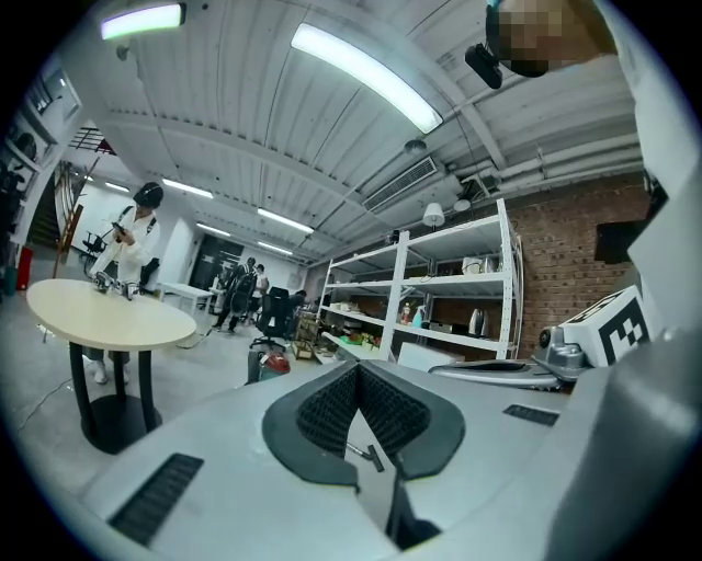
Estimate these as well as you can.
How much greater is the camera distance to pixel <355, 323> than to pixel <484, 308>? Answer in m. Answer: 1.45 m
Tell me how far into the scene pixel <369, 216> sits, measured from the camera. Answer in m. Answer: 3.12 m
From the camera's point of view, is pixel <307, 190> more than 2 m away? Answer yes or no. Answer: Yes
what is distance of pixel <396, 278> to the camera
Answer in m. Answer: 1.63 m
